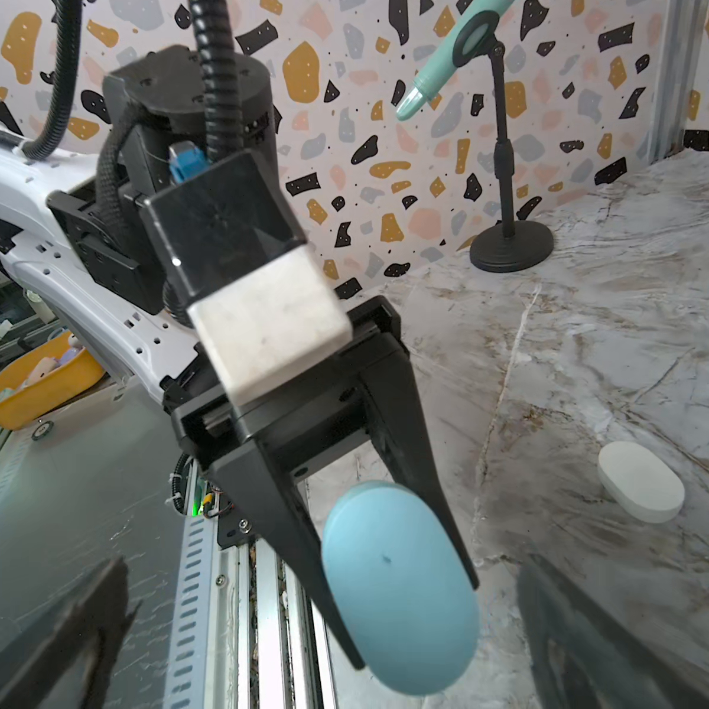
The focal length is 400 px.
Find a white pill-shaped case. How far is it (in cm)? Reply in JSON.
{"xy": [640, 481], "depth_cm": 30.1}
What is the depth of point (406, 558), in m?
0.120
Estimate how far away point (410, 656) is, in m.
0.116
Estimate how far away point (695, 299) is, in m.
0.429
